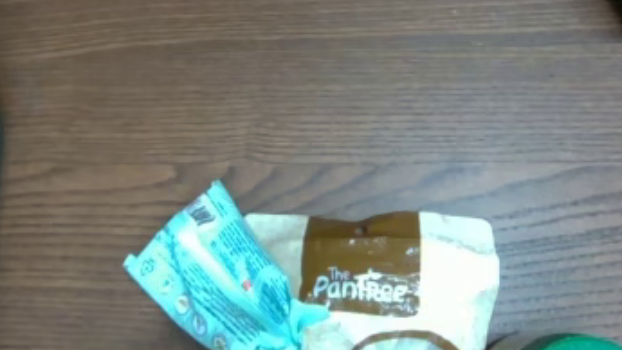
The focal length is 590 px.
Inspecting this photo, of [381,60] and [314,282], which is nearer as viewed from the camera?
[314,282]

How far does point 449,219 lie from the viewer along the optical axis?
0.354m

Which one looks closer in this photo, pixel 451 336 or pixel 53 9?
pixel 451 336

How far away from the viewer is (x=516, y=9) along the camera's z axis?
0.403 m

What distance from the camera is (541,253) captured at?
361 millimetres

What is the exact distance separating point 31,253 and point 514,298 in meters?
0.310

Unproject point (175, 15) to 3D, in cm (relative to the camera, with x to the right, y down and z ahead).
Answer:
(-9.6, -11.2, 41.6)

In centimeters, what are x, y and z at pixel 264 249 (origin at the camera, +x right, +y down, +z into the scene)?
(-2.7, 4.3, 33.2)

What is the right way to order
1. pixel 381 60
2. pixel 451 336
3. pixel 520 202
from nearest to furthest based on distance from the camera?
pixel 451 336 < pixel 520 202 < pixel 381 60

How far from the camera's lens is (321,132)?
388 millimetres

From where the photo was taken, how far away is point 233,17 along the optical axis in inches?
16.26

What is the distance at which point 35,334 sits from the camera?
36.3 cm

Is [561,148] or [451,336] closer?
[451,336]

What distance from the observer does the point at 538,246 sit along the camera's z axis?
362 millimetres

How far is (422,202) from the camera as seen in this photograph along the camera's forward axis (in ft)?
1.223

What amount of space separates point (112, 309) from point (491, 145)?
264 mm

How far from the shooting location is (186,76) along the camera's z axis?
0.403m

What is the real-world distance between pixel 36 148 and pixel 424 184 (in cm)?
26.2

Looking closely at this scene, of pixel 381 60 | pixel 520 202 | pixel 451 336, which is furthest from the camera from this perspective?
pixel 381 60

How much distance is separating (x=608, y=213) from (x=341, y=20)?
211 mm

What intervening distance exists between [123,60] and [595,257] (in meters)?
0.334

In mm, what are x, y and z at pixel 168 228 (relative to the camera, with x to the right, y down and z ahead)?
(-86, 32, 351)

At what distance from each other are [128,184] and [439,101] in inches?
8.31
